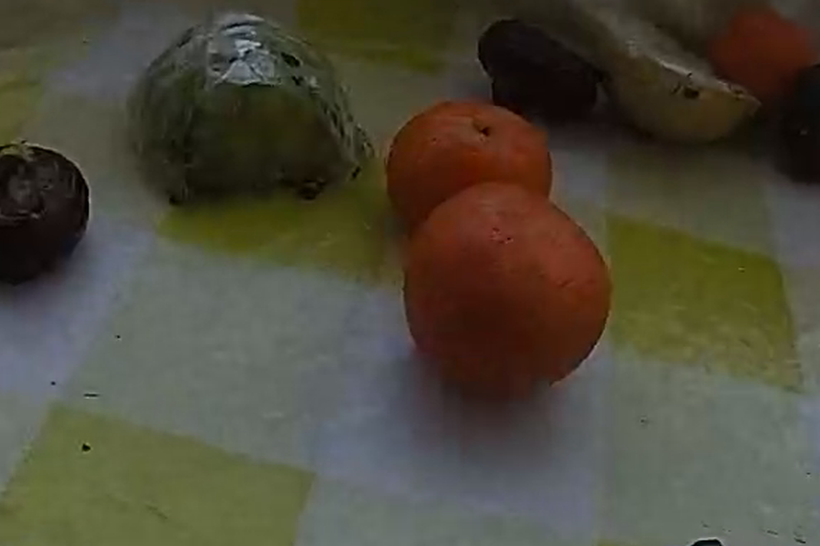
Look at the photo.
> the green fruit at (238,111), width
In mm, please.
Approximately 59 mm.
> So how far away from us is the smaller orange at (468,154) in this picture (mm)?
It's about 207 mm away.
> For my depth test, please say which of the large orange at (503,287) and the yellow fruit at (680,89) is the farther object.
The yellow fruit is more distant.
